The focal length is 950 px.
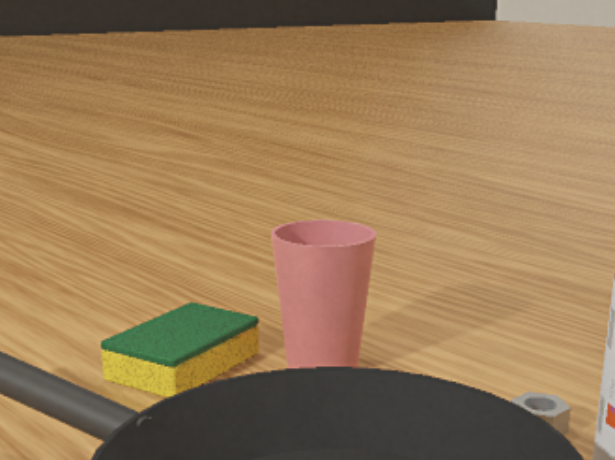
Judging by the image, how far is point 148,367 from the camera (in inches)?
24.69

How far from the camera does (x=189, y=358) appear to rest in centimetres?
62.9

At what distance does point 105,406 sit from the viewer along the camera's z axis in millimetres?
505

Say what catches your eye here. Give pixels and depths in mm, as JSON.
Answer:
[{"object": "sponge", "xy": [180, 348], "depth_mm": 634}, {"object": "cup", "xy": [322, 290], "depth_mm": 629}]

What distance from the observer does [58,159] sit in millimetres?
1439

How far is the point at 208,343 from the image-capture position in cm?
64.5

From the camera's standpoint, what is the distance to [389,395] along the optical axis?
1.812 feet

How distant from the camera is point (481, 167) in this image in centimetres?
140.7

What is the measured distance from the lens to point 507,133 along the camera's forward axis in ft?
5.615
